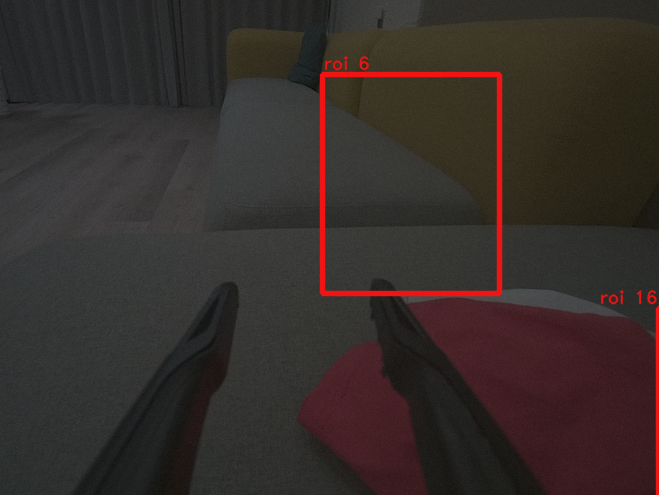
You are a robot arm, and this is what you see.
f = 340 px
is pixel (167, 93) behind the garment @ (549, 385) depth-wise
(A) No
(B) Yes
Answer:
(B) Yes
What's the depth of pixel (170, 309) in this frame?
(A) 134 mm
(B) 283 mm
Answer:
(B) 283 mm
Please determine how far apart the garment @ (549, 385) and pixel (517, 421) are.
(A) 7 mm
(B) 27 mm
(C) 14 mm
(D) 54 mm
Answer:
(B) 27 mm
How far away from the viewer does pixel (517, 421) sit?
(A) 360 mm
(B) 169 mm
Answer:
(B) 169 mm
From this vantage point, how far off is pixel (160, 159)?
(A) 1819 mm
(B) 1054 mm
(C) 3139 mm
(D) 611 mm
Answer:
(A) 1819 mm
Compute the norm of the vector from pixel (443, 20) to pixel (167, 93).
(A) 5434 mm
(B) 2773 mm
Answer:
(B) 2773 mm
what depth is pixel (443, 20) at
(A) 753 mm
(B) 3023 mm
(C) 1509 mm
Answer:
(C) 1509 mm
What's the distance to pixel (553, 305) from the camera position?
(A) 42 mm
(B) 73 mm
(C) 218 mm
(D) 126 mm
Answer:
(C) 218 mm
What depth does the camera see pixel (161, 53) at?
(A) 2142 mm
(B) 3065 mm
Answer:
(B) 3065 mm
